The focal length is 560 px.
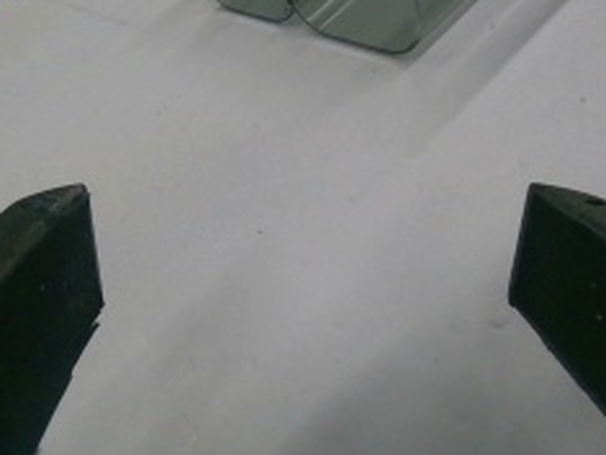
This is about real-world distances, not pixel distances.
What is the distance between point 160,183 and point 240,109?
39 millimetres

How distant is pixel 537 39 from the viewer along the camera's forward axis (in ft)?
0.566

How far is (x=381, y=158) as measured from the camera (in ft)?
0.534

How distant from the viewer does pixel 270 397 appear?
5.01 inches

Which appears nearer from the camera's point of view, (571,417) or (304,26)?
(571,417)

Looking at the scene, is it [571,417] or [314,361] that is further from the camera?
[314,361]

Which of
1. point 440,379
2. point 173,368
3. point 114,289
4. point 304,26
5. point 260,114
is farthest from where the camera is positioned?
point 304,26

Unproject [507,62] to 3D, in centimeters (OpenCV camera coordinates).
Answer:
(6.0, -4.9, 17.1)

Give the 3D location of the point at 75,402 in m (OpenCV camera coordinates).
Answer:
(-0.060, 0.046, 0.142)

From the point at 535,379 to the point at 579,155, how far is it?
61 millimetres

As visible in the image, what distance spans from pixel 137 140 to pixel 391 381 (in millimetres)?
136

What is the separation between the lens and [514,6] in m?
0.185

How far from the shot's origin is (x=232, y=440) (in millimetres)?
123

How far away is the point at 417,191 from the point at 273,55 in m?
0.093

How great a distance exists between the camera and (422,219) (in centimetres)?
14.5

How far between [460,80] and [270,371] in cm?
10.4

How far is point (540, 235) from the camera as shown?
9.5 centimetres

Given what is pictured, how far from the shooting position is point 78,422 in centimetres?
13.8

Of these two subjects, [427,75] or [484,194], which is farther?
[427,75]

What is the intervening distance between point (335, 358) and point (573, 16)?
0.127 meters

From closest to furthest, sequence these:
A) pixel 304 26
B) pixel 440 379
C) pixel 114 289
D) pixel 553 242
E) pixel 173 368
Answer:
pixel 553 242, pixel 440 379, pixel 173 368, pixel 114 289, pixel 304 26

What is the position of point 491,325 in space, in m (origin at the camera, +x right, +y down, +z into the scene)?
(0.041, 0.021, 0.122)

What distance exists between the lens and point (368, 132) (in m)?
0.171
